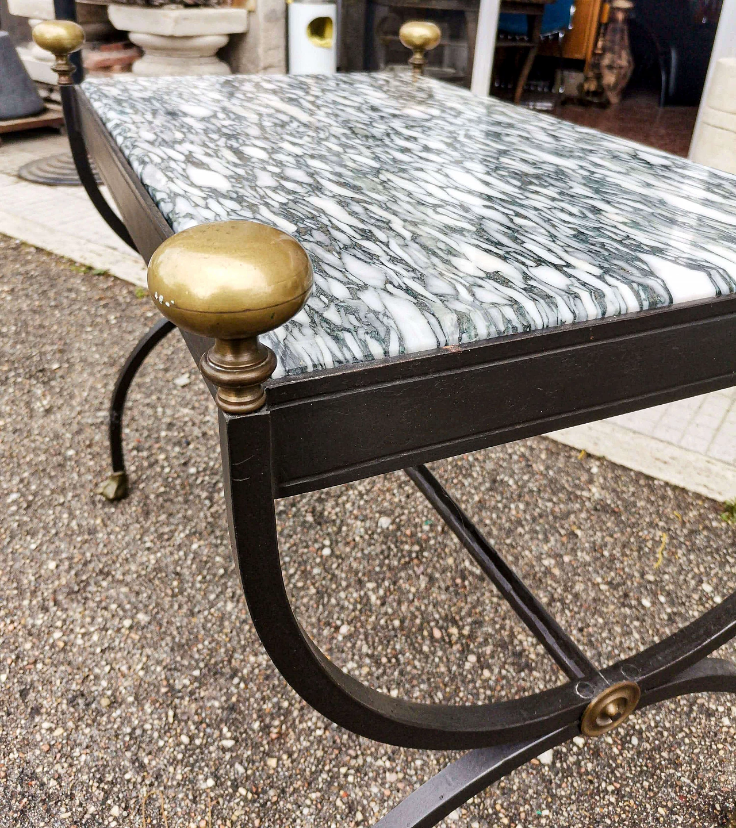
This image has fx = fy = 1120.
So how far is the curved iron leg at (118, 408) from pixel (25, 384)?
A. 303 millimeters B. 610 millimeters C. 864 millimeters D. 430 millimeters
D. 430 millimeters

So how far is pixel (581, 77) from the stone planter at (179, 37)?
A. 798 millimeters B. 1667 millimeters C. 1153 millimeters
B. 1667 millimeters

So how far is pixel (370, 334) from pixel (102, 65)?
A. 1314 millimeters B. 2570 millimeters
B. 2570 millimeters

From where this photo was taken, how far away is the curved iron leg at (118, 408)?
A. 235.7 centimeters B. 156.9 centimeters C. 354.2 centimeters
B. 156.9 centimeters

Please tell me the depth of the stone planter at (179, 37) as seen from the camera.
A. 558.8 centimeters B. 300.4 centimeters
B. 300.4 centimeters

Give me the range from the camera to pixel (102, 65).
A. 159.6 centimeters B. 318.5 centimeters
B. 318.5 centimeters

